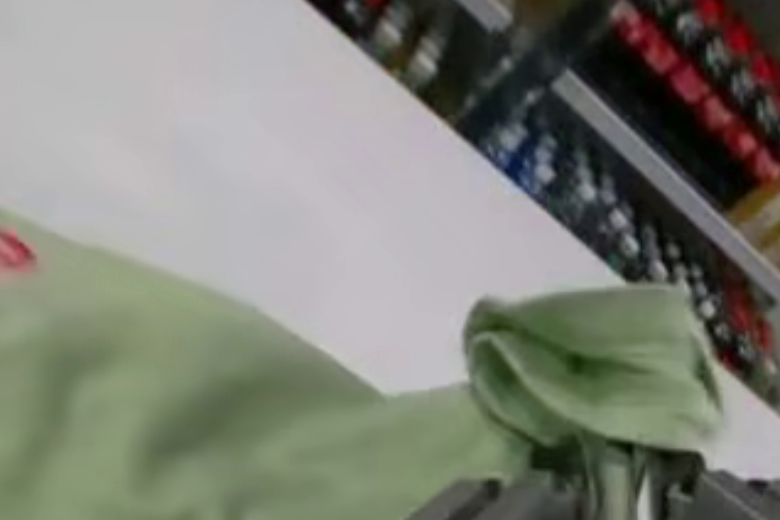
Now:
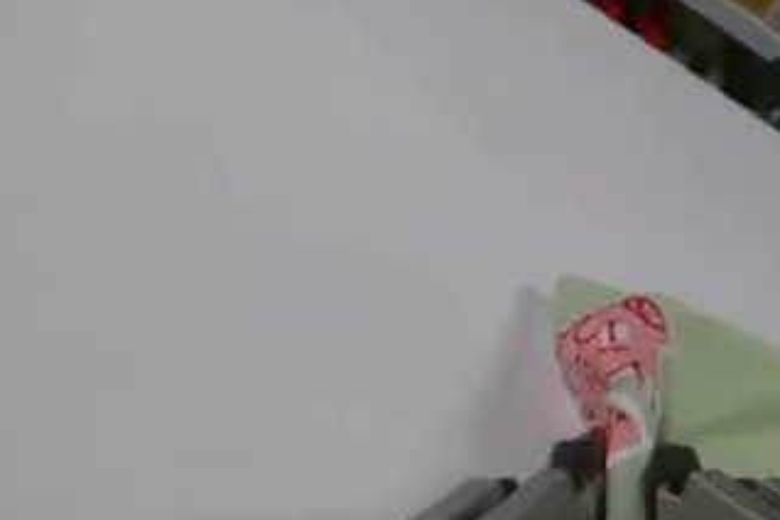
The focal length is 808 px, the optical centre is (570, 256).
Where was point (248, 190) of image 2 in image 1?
out of view
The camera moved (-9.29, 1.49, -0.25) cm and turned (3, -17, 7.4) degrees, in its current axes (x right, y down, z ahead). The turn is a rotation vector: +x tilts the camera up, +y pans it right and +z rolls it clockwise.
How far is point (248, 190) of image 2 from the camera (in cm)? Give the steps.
In image 1: out of view, so can't triangulate
Depth by eye ≈ 27.0 cm
